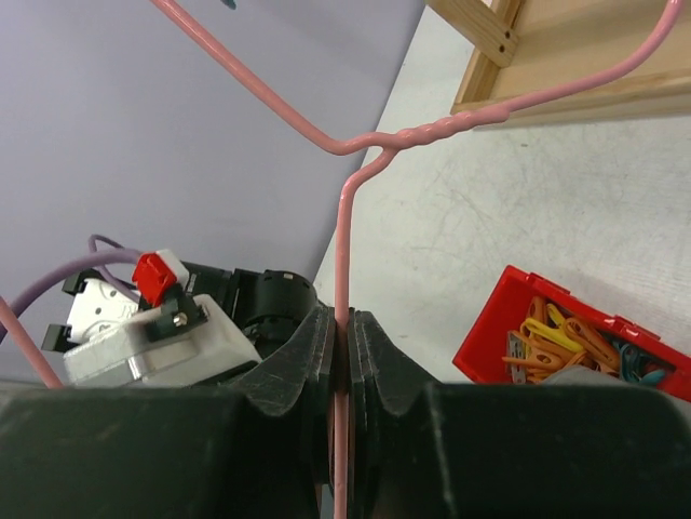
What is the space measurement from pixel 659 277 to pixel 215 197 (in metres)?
0.672

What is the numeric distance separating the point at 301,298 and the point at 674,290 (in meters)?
0.329

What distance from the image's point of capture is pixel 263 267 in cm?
86.2

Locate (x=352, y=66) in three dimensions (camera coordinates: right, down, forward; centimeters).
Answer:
(1.8, -38.0, 84.0)

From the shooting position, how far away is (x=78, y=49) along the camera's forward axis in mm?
635

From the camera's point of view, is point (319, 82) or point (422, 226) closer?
point (422, 226)

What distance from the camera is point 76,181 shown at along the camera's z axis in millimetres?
676

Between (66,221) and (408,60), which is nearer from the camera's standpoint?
(66,221)

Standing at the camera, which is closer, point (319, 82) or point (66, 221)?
point (66, 221)

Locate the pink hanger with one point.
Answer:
[342,249]

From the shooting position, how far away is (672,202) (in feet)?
1.292

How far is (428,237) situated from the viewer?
0.657 m

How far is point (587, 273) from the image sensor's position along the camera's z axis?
0.438 m

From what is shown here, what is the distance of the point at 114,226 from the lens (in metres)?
0.718

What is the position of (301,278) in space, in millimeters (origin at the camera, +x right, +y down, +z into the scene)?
(-31, 15, 321)

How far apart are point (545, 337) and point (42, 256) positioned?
0.738 m

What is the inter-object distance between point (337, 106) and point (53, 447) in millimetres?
875

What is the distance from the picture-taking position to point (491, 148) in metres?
0.603
